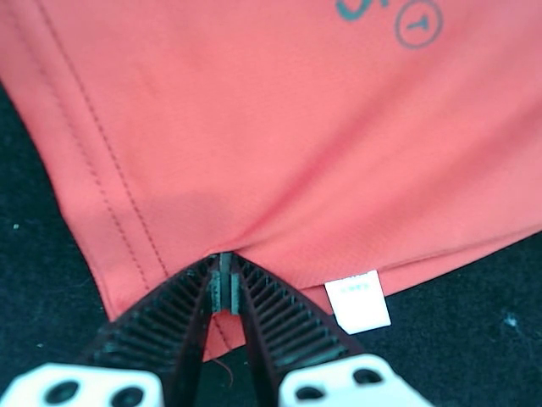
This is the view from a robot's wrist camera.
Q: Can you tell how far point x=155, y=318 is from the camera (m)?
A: 0.09 m
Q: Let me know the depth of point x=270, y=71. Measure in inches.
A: 5 in
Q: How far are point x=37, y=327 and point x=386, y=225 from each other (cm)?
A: 13 cm
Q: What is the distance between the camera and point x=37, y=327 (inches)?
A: 5 in
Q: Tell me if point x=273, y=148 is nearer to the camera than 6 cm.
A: No
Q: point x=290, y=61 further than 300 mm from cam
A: No
